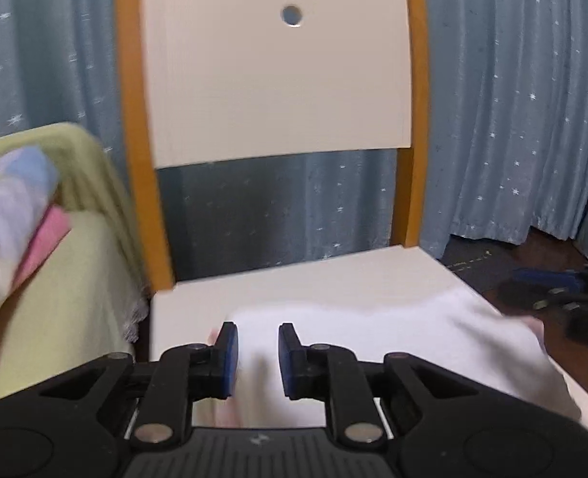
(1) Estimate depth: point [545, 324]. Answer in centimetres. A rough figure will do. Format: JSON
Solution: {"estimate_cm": 94}
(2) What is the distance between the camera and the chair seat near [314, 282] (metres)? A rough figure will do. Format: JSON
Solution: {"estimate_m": 0.43}
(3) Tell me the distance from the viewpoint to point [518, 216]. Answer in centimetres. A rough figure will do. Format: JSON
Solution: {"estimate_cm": 124}
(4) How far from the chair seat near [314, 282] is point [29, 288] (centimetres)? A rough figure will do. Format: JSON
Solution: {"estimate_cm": 38}
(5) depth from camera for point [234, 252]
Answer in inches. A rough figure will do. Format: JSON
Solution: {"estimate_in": 38}
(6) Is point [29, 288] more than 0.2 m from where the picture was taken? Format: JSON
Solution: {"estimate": true}
